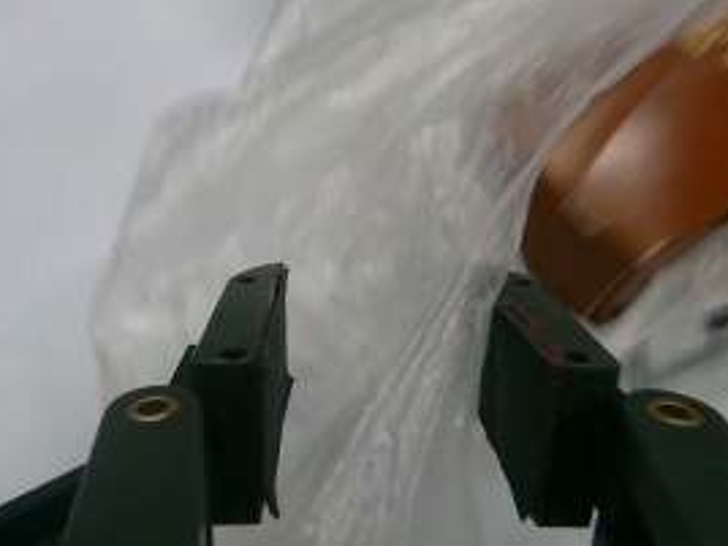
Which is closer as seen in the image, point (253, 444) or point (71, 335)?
point (253, 444)

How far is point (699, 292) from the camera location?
0.123 meters

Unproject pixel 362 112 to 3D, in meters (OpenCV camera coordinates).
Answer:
(-0.001, -0.054, 0.199)

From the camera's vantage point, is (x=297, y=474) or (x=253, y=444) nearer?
(x=253, y=444)

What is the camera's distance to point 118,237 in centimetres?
18.1

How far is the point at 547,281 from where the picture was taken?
0.140m

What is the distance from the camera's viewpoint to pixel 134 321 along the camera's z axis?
0.166 m

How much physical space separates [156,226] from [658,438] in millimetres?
156

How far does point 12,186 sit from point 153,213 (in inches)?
2.03

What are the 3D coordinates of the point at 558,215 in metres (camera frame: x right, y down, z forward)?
(0.041, -0.012, 0.129)

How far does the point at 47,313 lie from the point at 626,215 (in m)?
0.155

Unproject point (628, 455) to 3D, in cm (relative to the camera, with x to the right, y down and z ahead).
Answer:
(3.0, 2.1, 6.8)

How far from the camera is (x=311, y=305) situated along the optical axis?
0.169 meters

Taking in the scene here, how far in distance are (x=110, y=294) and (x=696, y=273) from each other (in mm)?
151

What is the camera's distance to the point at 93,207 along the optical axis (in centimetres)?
18.7

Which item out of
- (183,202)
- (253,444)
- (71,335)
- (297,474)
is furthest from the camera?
(183,202)

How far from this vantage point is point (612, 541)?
2.77 inches

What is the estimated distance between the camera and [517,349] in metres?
0.086

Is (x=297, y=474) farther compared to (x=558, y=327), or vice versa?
(x=297, y=474)

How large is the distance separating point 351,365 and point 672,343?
7.6cm

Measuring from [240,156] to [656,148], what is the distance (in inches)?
4.86

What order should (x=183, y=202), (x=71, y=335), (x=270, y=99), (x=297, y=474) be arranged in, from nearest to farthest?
(x=297, y=474) < (x=71, y=335) < (x=183, y=202) < (x=270, y=99)

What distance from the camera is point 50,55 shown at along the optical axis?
0.732 ft
